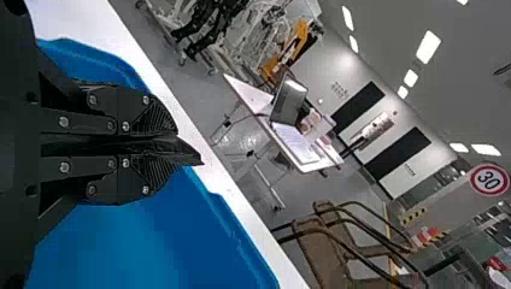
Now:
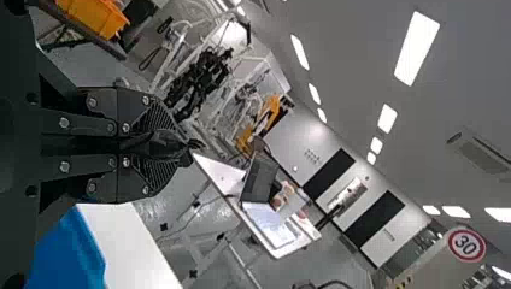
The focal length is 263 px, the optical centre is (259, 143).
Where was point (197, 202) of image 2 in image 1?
[227, 122]
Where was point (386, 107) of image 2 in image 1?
[429, 34]
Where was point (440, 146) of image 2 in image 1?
[485, 78]
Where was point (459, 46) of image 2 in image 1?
out of view
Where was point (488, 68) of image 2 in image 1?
out of view
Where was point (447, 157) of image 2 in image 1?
[490, 91]
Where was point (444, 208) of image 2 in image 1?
[473, 146]
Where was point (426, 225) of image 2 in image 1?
[449, 162]
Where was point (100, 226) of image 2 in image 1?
hidden
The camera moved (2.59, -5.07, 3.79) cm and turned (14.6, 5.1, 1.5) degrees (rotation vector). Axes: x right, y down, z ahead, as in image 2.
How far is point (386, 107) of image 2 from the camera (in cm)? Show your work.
Match in image 1: (429, 34)
Lens distortion: small
Without the rotation = (429, 34) rotated by (-14.6, -5.1, -1.5) degrees = (386, 106)
Shift in y = 106 - 107 = -1 px, too small to triangulate
Depth ≈ 463.8 cm
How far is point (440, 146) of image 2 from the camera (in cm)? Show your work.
Match in image 1: (485, 78)
Lens distortion: small
Without the rotation = (485, 78) rotated by (-14.6, -5.1, -1.5) degrees = (440, 143)
Shift in y = 143 - 146 = -3 px, too small to triangulate
Depth ≈ 421.4 cm
